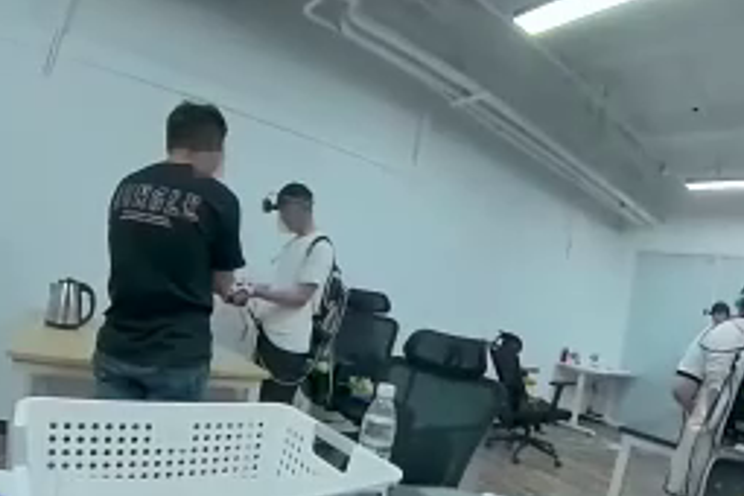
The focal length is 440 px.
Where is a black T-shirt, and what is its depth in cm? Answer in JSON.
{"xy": [173, 223], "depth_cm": 125.3}
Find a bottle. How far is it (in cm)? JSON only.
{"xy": [380, 418], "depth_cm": 82.1}
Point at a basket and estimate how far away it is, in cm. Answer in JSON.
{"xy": [115, 477], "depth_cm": 46.0}
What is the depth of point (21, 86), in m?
1.915
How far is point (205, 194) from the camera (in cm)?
131.0
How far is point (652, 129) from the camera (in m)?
4.545
